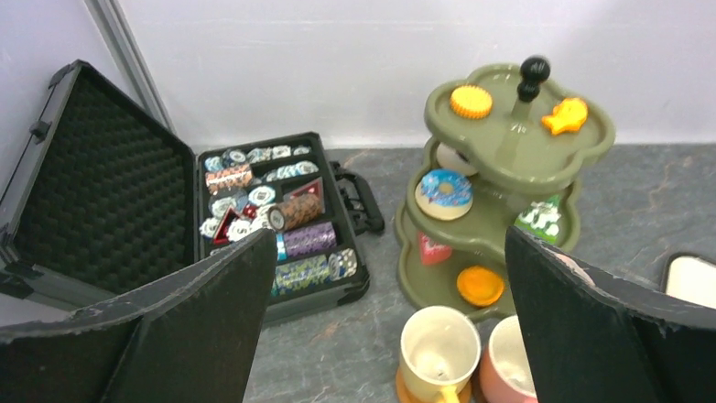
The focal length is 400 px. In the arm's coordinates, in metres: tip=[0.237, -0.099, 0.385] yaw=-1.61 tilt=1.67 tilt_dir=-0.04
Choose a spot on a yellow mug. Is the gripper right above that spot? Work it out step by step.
Yellow mug: at (440, 337)
Spot straight below the gripper: below the picture
Offset right in the picture: about 0.064 m
Offset up in the picture: about 0.105 m
Picture right, in the arm's axes = (cos(yaw), sin(yaw)) = (cos(-1.61), sin(-1.61)) = (-0.039, -0.999)
Picture up, in the arm's axes = (-sin(yaw), cos(yaw)) = (0.999, -0.039)
Move = offset right * picture right + offset up * picture up = 0.064 * (-0.039, -0.999) + 0.105 * (0.999, -0.039) = (0.102, -0.068) m
Target = tip + move = (0.237, -0.099) + (0.102, -0.068) = (0.339, -0.167) m
Length of the move = sqrt(0.102^2 + (-0.068)^2) = 0.123 m
Lined up (within 0.02 m)? 0.123 >= 0.02, so no
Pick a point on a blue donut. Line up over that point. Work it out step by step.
Blue donut: at (446, 186)
Spot straight below the gripper: below the picture
Offset right in the picture: about 0.074 m
Offset up in the picture: about 0.253 m
Picture right, in the arm's axes = (cos(yaw), sin(yaw)) = (cos(-1.61), sin(-1.61)) = (-0.039, -0.999)
Picture up, in the arm's axes = (-sin(yaw), cos(yaw)) = (0.999, -0.039)
Move = offset right * picture right + offset up * picture up = 0.074 * (-0.039, -0.999) + 0.253 * (0.999, -0.039) = (0.250, -0.084) m
Target = tip + move = (0.237, -0.099) + (0.250, -0.084) = (0.487, -0.183) m
Length of the move = sqrt(0.250^2 + (-0.084)^2) = 0.264 m
Lined up before the move (within 0.02 m)? 0.264 >= 0.02, so no
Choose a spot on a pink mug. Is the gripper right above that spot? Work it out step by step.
Pink mug: at (500, 377)
Spot straight below the gripper: below the picture
Offset right in the picture: about 0.113 m
Offset up in the picture: about 0.048 m
Picture right, in the arm's axes = (cos(yaw), sin(yaw)) = (cos(-1.61), sin(-1.61)) = (-0.039, -0.999)
Picture up, in the arm's axes = (-sin(yaw), cos(yaw)) = (0.999, -0.039)
Move = offset right * picture right + offset up * picture up = 0.113 * (-0.039, -0.999) + 0.048 * (0.999, -0.039) = (0.044, -0.115) m
Target = tip + move = (0.237, -0.099) + (0.044, -0.115) = (0.281, -0.214) m
Length of the move = sqrt(0.044^2 + (-0.115)^2) = 0.123 m
Lined up (within 0.02 m)? 0.123 >= 0.02, so no
